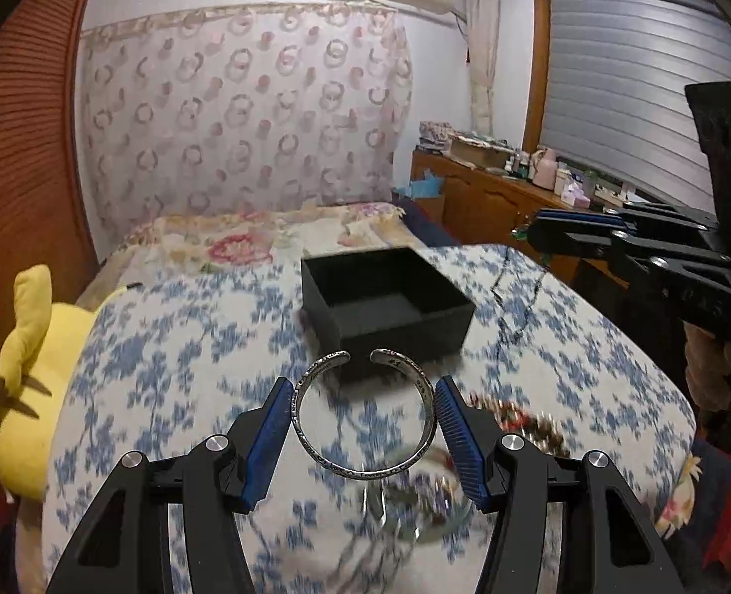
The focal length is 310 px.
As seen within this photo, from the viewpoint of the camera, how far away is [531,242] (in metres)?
0.139

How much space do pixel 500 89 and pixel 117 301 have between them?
244.5 centimetres

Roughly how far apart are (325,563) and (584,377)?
30.5 cm

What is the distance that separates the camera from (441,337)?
0.264 m

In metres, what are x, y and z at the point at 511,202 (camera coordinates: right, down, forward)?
(0.789, -0.518, 1.477)

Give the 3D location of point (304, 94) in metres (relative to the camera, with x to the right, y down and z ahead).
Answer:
(-0.399, -1.344, 1.685)

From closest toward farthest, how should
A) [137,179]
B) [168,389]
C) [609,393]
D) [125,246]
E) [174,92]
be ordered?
[168,389] → [609,393] → [125,246] → [174,92] → [137,179]

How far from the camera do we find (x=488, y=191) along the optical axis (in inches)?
63.27

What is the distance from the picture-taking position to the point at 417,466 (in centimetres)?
19.0

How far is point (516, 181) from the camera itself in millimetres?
1537

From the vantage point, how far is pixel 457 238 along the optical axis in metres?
1.945

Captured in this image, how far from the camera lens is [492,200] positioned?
1.599 metres

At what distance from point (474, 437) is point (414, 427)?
0.497ft

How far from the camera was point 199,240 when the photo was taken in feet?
3.676

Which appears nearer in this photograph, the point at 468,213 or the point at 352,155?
the point at 468,213

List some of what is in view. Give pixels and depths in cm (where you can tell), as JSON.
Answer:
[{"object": "open black box", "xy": [385, 296], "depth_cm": 36.4}, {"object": "silver cuff bracelet", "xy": [361, 414]}, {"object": "bed", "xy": [156, 364], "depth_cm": 24.0}]

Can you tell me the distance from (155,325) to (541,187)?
73.71 inches

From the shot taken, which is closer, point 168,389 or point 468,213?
point 168,389
